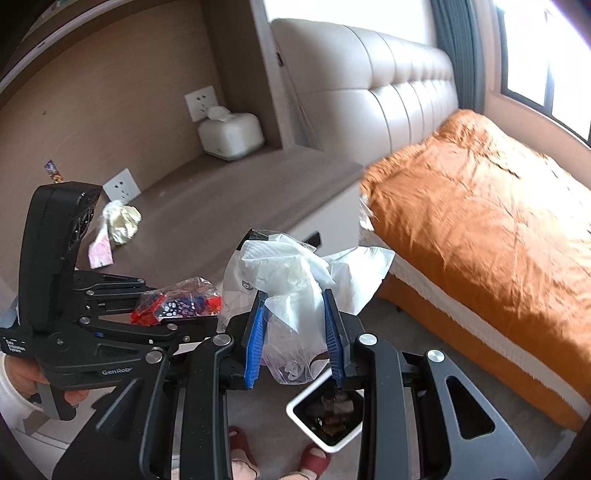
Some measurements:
1. Estimate the distance between the camera and the surface at (333, 349). A rough figure will do.
83 millimeters
2. Estimate the distance between the camera and the surface at (184, 187). A rough figure will do.
447 millimeters
3. Estimate the distance between the camera and the surface at (252, 275). A rough figure will do.
106 millimeters
4. Estimate the distance between the camera and the surface at (406, 238). A rough figure will do.
603 millimeters
